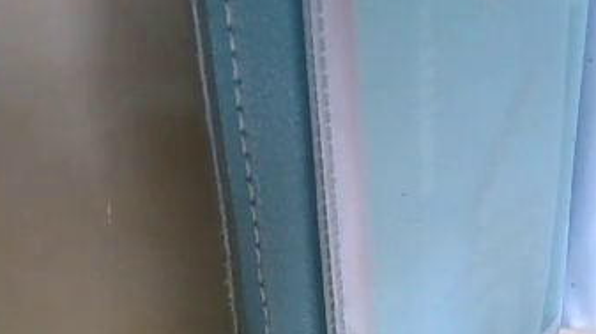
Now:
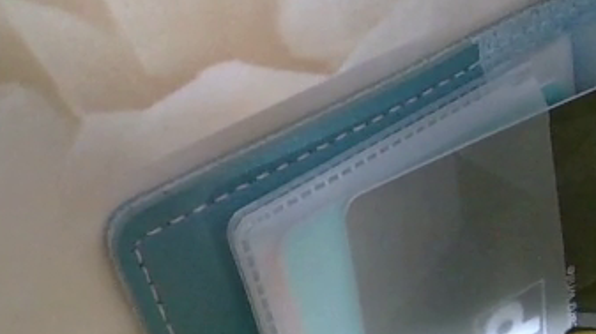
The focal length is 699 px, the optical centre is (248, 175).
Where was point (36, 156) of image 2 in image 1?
out of view
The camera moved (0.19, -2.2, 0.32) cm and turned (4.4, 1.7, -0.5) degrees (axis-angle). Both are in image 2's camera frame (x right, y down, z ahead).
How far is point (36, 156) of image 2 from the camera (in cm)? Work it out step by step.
In image 1: out of view, so can't triangulate
Depth by eye: about 7.5 cm
